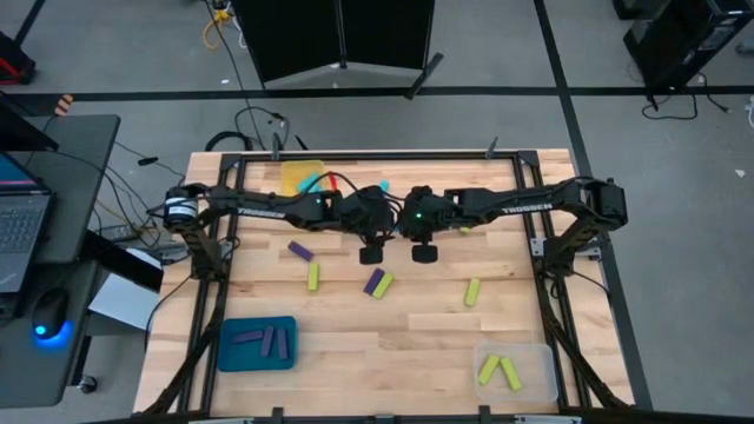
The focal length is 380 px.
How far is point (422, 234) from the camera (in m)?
0.920
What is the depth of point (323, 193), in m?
0.794
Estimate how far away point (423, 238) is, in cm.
91.3
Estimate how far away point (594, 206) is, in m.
0.702
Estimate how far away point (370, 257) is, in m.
0.868
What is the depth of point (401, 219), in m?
0.865
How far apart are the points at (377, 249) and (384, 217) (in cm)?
8.2
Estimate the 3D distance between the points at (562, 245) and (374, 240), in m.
0.436
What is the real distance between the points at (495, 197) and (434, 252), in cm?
22.7
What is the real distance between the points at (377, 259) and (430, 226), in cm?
14.3
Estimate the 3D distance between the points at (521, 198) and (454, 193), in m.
0.146
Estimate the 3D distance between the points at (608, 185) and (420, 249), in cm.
40.7
